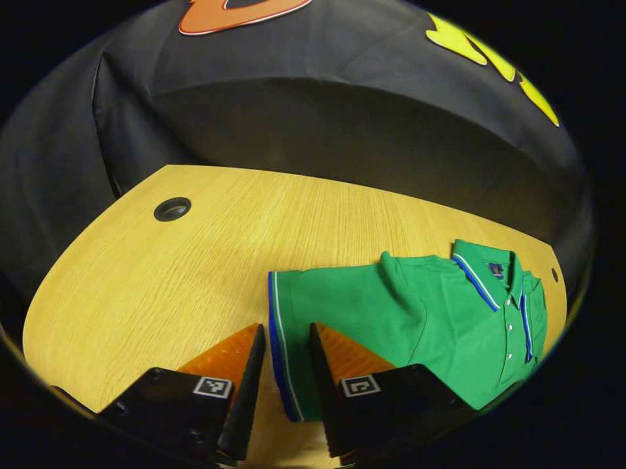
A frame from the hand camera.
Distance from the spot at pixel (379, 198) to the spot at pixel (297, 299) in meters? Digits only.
0.223
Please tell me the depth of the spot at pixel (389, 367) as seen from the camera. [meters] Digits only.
0.079
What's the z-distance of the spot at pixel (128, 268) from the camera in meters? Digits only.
0.144
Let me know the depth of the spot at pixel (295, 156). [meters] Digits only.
0.308
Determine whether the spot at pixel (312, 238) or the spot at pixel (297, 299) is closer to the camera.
spot at pixel (297, 299)
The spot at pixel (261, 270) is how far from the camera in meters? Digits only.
0.176
